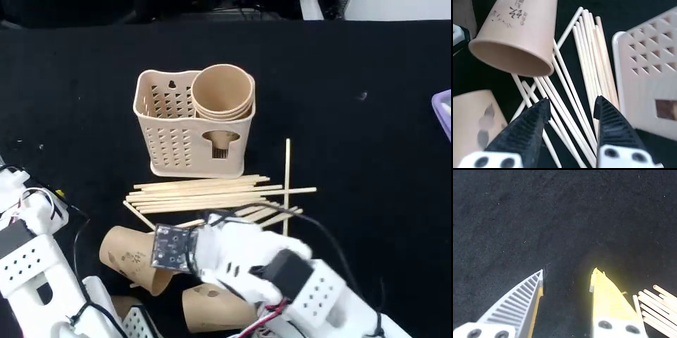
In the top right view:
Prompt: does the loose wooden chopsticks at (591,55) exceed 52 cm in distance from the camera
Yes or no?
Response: No.

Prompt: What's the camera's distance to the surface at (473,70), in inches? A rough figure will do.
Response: About 7 in.

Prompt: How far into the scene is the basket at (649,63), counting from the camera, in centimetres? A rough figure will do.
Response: About 19 cm.

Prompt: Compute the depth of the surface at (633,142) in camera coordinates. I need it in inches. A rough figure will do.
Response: About 3 in.

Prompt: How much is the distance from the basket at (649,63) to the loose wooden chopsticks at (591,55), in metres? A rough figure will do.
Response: About 0.07 m.

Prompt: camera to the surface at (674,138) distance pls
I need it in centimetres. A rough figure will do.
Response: About 17 cm.

